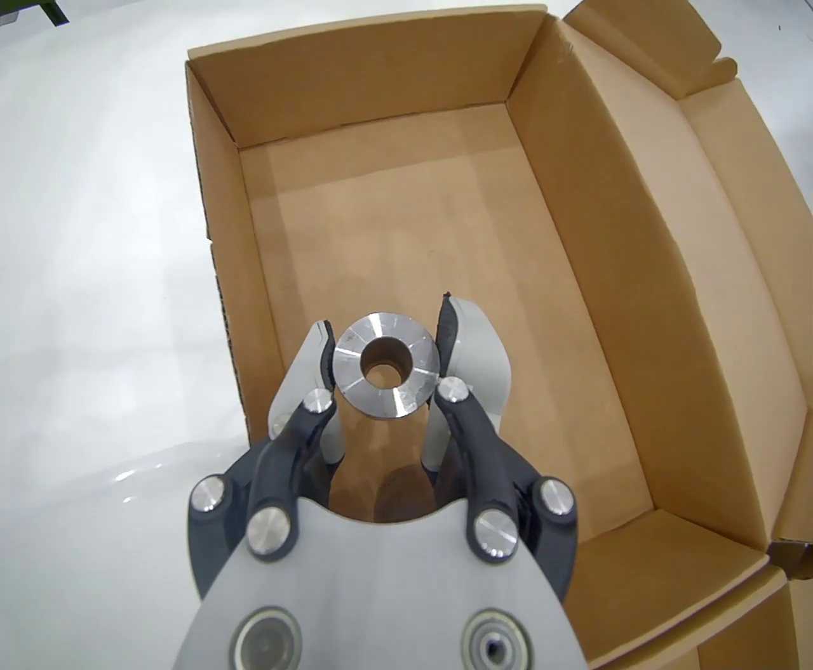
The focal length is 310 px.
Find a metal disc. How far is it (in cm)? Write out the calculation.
Pixel: (365, 341)
Opposite edges: (386, 313), (386, 418)
Span in the image = 418 - 313 = 105 px
Actual span ≈ 3.9 cm
Distance from the camera = focal length × actual span / span in the image = 310 × 3.9 / 105 = 11.5 cm
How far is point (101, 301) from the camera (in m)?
0.184
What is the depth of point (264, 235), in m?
0.193
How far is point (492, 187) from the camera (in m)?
0.212
